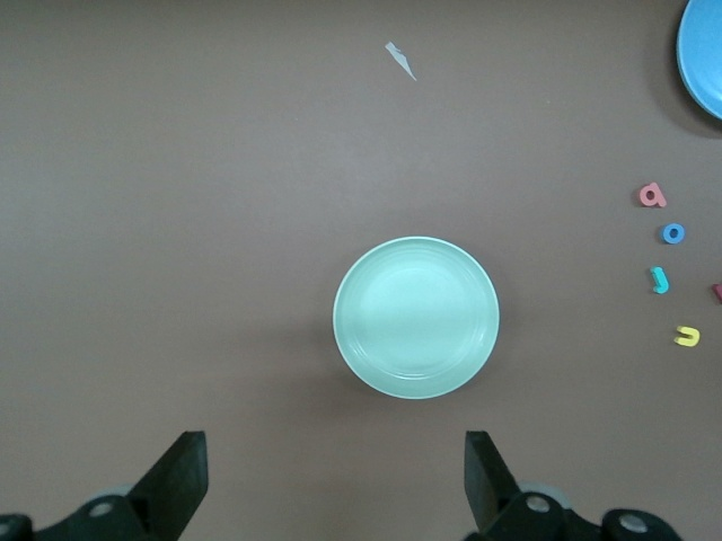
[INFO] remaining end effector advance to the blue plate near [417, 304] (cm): 38
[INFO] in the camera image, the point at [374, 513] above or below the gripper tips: below
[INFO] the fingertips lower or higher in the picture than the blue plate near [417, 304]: lower
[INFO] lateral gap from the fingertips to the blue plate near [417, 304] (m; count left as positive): -0.08
